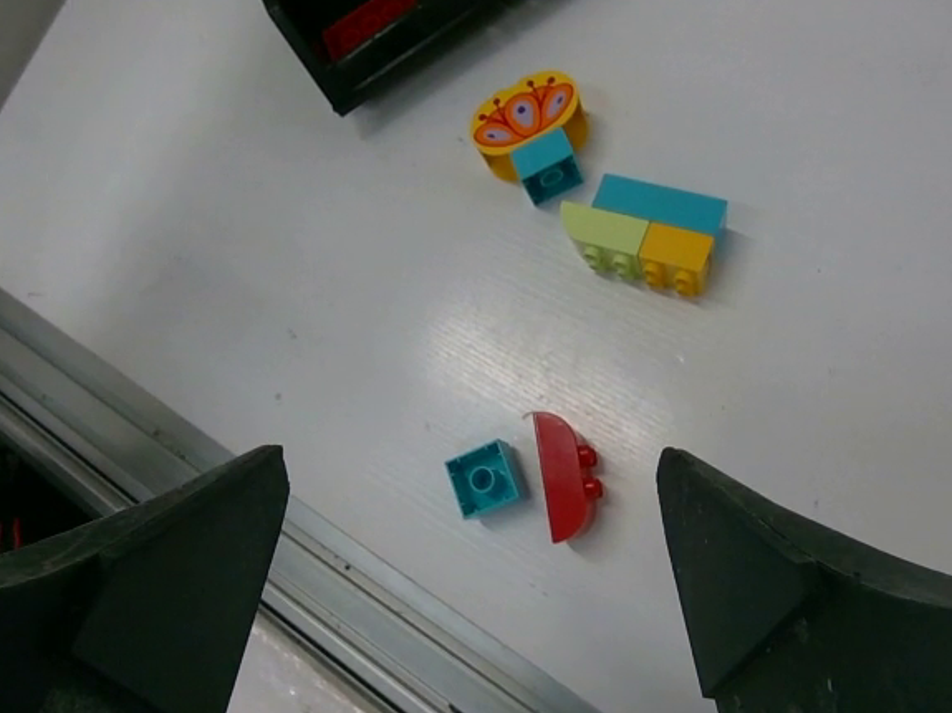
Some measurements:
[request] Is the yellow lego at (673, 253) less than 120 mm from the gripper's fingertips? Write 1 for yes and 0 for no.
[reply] 0
